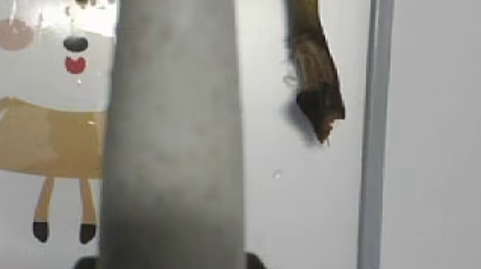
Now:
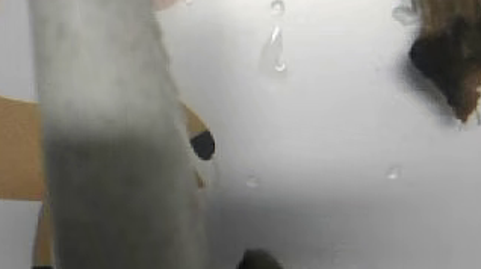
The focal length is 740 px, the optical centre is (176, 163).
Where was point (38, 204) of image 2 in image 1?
[44, 178]
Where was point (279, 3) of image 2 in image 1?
hidden
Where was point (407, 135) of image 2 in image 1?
[287, 151]
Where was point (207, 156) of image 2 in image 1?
hidden
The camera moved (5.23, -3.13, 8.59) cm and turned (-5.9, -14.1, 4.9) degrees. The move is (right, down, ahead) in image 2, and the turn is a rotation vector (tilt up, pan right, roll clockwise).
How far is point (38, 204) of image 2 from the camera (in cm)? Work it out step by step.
In image 1: (44, 178)
Lens distortion: small
With the camera's turn undone = (44, 178) rotated by (5.9, 14.1, -4.9) degrees = (226, 105)
Disparity in x = 226 − 38 = 188 px
Pixels from centre = 226 − 176 = 50 px
Depth = (focal length × move right − pixels from centre × move ahead) / disparity = (740 × 5.23 − 50 × 8.59) / 188 = (3870.2 − 429.5) / 188 = 3440.7 / 188 = 18.3 cm
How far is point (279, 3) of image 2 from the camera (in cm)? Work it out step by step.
In image 1: hidden, so can't triangulate
Depth ≈ 16.8 cm
